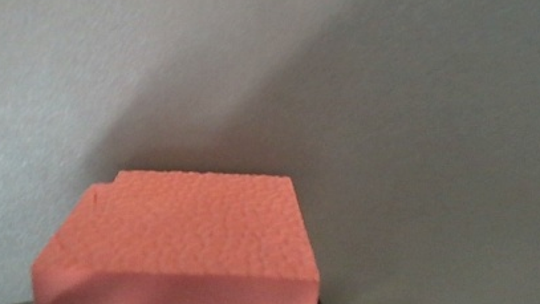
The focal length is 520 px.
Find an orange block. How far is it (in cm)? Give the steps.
Location: (175, 283)
Edge pixels: (33, 292), (317, 292)
Span in the image = 317 - 33 = 284 px
Actual span ~ 5.8 cm
Depth = focal length * actual span / span in the image = 520 * 5.8 / 284 = 10.6 cm
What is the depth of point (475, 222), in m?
0.16
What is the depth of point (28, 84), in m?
0.16
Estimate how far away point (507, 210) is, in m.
0.16
